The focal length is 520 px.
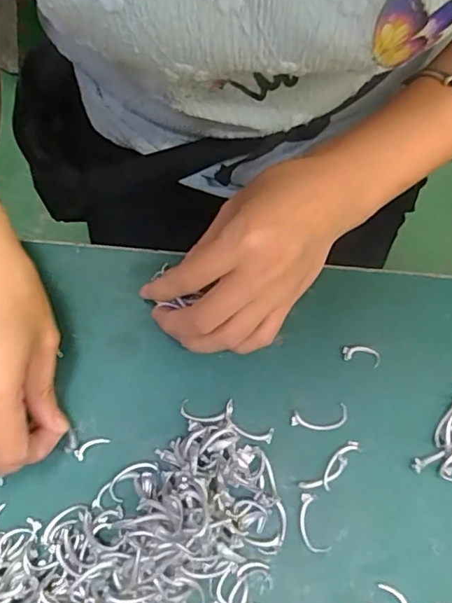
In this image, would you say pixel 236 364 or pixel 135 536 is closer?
pixel 135 536

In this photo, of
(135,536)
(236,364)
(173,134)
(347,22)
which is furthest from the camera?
(173,134)

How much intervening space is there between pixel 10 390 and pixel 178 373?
9.9cm

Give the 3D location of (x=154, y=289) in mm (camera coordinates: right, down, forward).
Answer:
(-40, -7, 295)

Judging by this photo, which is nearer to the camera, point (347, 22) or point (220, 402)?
point (347, 22)

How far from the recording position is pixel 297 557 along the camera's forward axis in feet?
0.96

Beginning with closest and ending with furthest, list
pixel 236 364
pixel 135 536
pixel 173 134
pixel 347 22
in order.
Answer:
pixel 347 22, pixel 135 536, pixel 236 364, pixel 173 134

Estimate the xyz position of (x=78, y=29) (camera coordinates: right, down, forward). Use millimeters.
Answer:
(-67, -123, 233)

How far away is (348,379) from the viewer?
31.1cm

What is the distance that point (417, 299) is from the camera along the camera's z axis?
31.9 cm

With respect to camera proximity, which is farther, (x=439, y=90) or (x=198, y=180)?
(x=198, y=180)

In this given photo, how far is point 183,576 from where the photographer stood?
10.97 inches

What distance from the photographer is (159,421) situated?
30.4 cm

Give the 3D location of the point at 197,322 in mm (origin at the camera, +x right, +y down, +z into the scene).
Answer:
(-15, 11, 276)

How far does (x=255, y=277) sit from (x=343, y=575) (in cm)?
17.1

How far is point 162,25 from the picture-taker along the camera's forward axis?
0.22m

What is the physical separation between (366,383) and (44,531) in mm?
200

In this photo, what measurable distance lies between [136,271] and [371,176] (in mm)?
150

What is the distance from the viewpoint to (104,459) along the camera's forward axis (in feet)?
0.98

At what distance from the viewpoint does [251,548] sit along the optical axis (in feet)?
0.96

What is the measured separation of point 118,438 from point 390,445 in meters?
0.16

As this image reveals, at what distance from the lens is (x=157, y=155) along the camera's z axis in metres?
0.42

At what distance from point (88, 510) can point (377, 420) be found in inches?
6.74
